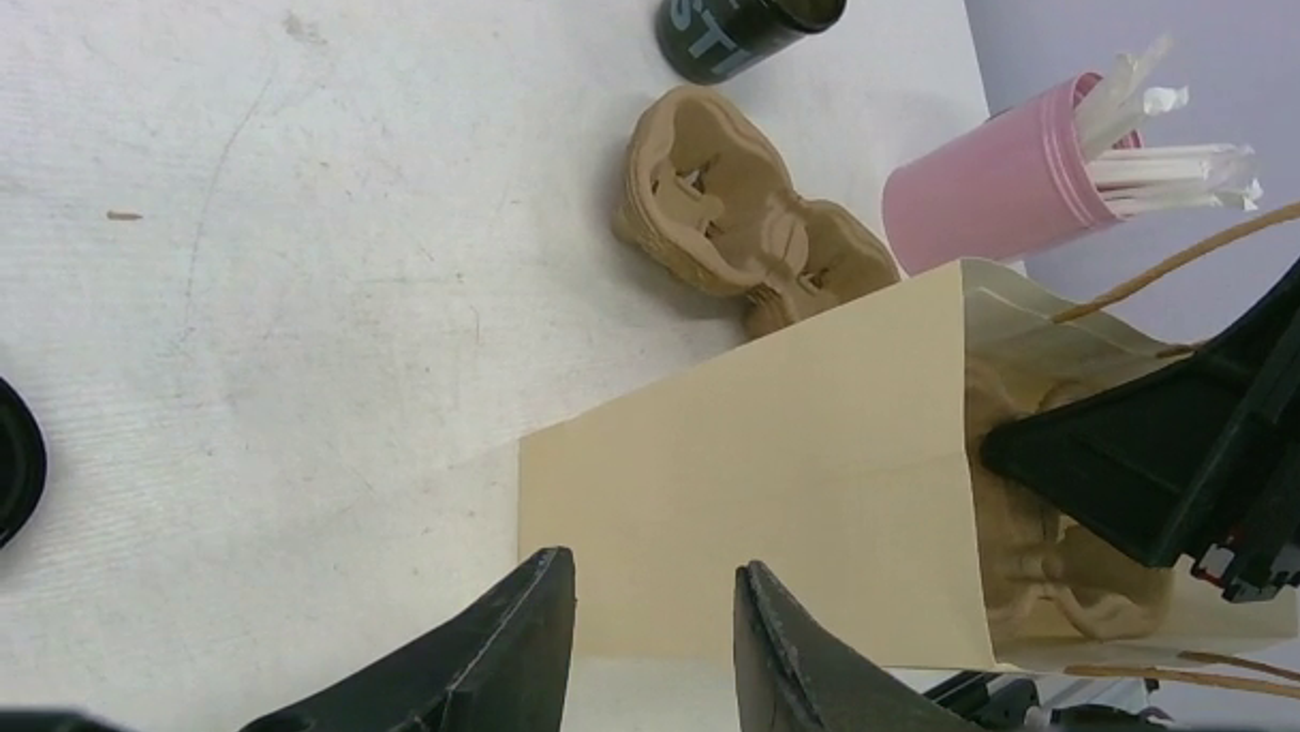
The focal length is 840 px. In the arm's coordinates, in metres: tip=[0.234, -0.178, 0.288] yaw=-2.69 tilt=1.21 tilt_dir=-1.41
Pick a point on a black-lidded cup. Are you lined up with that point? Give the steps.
Black-lidded cup: pixel (734, 7)
Where the gripper would land if lowered straight down: (284, 622)
Gap right in the image: about 0.184 m
Gap up in the image: about 0.356 m
Image right, in the arm's axes = (cos(yaw), sin(yaw)) = (cos(-2.69), sin(-2.69)) = (-0.900, -0.436)
Image up, in the arm's axes = (-sin(yaw), cos(yaw)) = (0.436, -0.900)
Move = gap right * image right + gap up * image up = 0.184 * (-0.900, -0.436) + 0.356 * (0.436, -0.900) = (-0.010, -0.401) m
Goal = tip + move = (0.234, -0.178) + (-0.010, -0.401) = (0.224, -0.579) m
Distance to move = sqrt((-0.010)^2 + (-0.401)^2) = 0.401 m
Lined up (within 0.02 m)? 0.401 >= 0.02, so no
